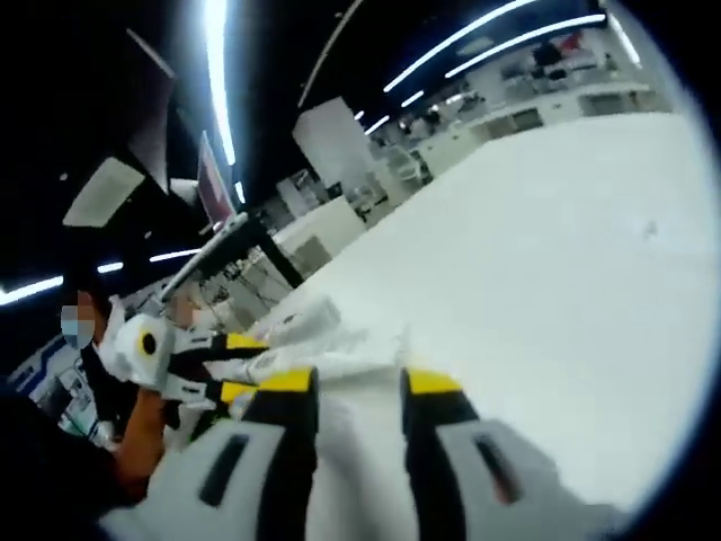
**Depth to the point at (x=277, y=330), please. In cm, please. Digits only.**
25.0

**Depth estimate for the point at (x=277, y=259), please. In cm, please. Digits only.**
70.0

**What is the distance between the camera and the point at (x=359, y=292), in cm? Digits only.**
28.0

